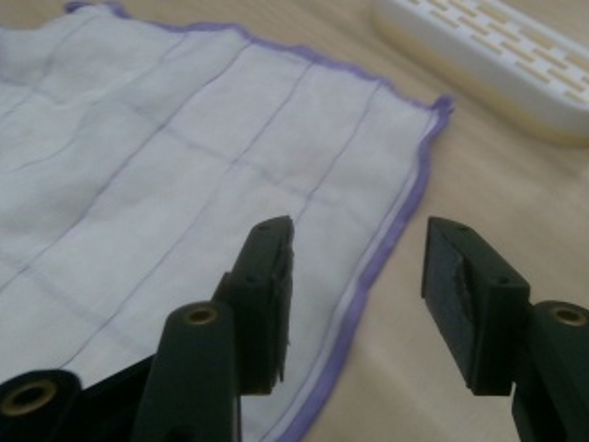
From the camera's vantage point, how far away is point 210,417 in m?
0.049

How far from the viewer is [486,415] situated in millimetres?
140

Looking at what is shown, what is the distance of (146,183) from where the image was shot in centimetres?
19.8

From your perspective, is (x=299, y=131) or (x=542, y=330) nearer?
(x=542, y=330)

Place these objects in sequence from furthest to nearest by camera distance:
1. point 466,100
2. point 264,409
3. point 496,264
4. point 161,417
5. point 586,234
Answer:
point 466,100 → point 586,234 → point 264,409 → point 496,264 → point 161,417

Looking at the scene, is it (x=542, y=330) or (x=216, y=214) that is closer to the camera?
(x=542, y=330)

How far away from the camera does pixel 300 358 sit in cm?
15.3

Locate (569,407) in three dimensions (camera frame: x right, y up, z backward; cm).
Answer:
(3.6, -2.5, -5.0)

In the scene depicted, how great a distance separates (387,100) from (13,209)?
0.638 ft

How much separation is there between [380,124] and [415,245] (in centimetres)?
7.3

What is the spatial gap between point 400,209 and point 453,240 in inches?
3.96

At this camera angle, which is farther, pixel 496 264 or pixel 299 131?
pixel 299 131

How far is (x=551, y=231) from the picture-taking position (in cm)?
17.6

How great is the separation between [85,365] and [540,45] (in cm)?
28.2

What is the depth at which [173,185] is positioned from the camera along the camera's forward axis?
0.647ft

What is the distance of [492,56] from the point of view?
201 mm

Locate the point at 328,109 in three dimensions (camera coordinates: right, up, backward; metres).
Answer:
(0.019, 0.061, -0.219)

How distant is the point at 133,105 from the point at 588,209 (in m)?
0.240

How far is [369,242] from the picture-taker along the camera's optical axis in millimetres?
177

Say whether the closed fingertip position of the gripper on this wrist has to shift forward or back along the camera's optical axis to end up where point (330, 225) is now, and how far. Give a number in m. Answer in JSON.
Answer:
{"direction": "forward", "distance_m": 0.071}

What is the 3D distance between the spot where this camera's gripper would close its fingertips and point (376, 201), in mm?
81

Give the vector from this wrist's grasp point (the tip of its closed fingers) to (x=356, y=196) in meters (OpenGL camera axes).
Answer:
(0.013, 0.018, -0.078)

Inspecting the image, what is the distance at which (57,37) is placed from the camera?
10.12 inches

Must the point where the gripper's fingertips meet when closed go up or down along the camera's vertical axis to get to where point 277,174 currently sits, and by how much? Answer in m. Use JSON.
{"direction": "up", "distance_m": 0.030}

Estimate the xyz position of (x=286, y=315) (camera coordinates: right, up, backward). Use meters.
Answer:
(-0.002, -0.020, -0.083)

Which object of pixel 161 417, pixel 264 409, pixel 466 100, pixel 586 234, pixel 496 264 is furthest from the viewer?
pixel 466 100
